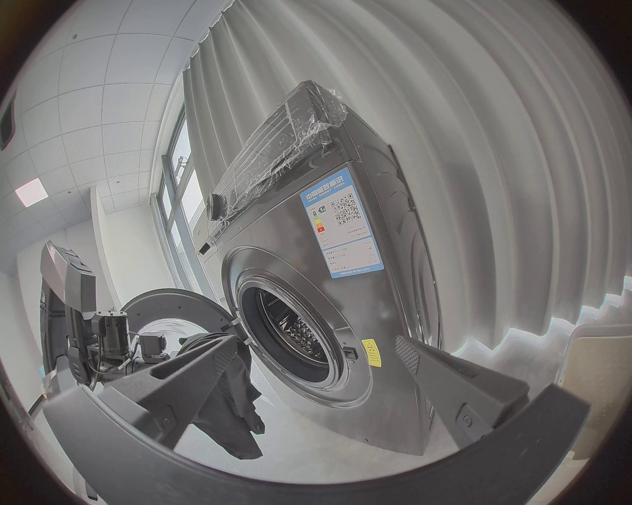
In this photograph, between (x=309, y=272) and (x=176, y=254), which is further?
(x=176, y=254)

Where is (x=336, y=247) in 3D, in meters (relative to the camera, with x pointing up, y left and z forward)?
(0.005, -0.023, 0.190)

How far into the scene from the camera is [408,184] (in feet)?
1.532

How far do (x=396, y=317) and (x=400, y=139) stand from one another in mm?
533

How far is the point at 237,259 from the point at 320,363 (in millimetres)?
358

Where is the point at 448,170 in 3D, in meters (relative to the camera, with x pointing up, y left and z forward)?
(0.258, -0.417, 0.421)

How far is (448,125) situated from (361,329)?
590mm

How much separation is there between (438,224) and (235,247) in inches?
23.03

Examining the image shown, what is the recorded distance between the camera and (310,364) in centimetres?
44.3

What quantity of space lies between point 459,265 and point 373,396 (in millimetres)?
510

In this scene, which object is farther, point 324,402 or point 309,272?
point 324,402

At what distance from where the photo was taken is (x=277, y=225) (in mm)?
234

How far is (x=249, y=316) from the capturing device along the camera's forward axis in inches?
18.03

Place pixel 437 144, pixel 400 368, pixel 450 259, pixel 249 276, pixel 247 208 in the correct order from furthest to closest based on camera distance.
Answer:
pixel 450 259
pixel 437 144
pixel 249 276
pixel 247 208
pixel 400 368

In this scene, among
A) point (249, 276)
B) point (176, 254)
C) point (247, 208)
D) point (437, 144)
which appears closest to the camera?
point (247, 208)

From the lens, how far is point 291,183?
19.7 cm

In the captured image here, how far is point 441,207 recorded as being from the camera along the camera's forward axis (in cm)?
46.5

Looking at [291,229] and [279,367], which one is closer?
[291,229]

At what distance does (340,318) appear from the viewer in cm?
22.9

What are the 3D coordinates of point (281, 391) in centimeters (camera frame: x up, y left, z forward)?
(-53.1, 12.9, 53.0)

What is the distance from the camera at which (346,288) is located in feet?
0.660

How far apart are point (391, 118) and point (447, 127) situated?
0.177 m

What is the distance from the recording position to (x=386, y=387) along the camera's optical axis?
0.215m
